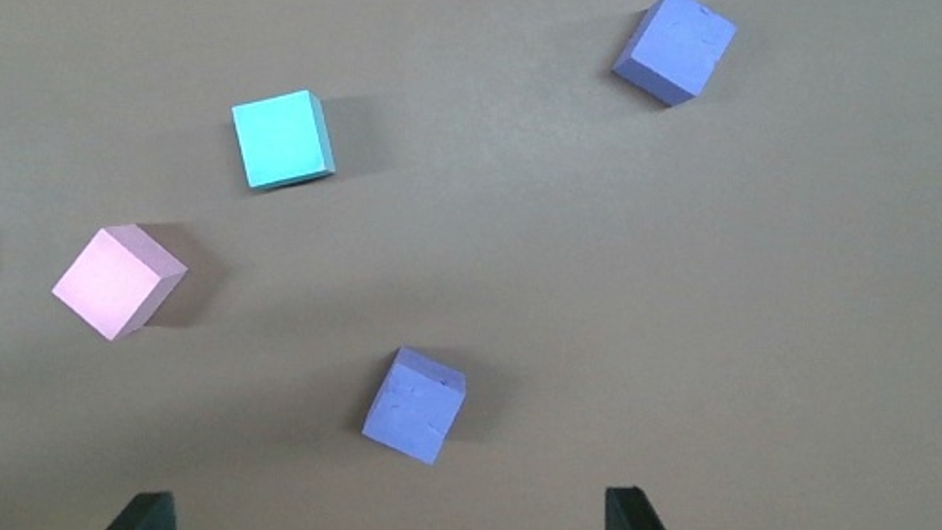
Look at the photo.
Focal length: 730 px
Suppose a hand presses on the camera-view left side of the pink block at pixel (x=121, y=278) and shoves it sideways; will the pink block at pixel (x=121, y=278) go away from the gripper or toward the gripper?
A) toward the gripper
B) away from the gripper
A)
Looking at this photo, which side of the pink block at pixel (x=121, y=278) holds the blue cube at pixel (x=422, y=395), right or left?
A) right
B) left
A)
